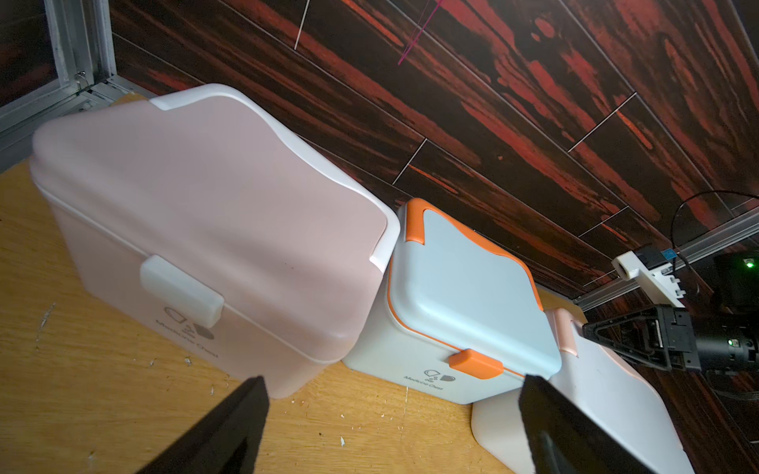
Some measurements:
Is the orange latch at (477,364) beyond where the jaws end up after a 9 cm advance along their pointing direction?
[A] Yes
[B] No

A

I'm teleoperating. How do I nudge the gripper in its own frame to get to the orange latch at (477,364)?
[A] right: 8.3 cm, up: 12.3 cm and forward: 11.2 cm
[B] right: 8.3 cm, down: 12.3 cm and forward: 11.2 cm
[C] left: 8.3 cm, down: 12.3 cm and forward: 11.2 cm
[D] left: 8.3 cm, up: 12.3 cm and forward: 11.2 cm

B

